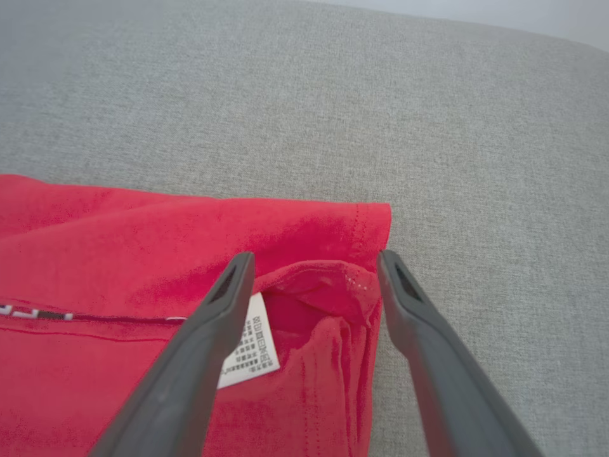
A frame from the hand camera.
**Question:** Could you estimate how far the surface at column 498, row 223 is from the camera? [centimeters]
**Answer:** 17.9cm

**Question:** The surface at column 178, row 275 — depth? [centimeters]
**Answer:** 14.9cm

**Question:** How far back from the lens is the surface at column 338, row 173? [centimeters]
**Answer:** 19.2cm

**Question:** If I'm looking through this camera, how far away is the surface at column 299, row 283? [centimeters]
**Answer:** 14.6cm

**Question:** What's the z-distance of the surface at column 276, row 424 from the camera? [centimeters]
**Answer:** 12.0cm

**Question:** Checking: how far is the surface at column 263, row 265 from my camera right now? [centimeters]
**Answer:** 15.2cm

**Question:** what is distance of the surface at column 160, row 264 to the camera
[centimeters]
**Answer:** 15.0cm

